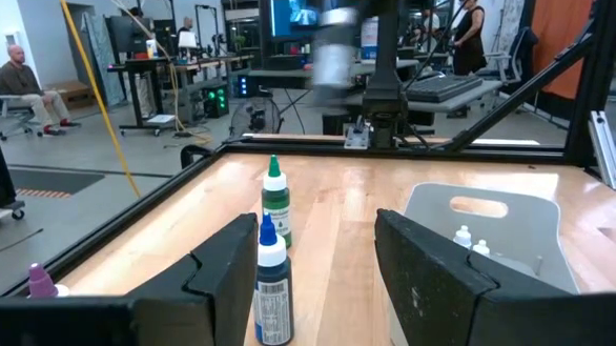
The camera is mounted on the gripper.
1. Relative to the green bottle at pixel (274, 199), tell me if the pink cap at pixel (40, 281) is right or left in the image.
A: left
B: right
A
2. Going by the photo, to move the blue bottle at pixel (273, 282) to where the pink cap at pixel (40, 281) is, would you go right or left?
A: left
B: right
A
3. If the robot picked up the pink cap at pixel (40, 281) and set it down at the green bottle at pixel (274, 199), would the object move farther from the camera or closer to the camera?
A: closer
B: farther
B
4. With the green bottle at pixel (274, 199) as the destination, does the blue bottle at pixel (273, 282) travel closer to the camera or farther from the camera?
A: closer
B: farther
B
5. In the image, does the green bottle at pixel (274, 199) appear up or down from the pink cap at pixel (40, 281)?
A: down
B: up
B
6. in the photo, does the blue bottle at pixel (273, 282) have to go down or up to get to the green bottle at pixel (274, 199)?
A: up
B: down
A
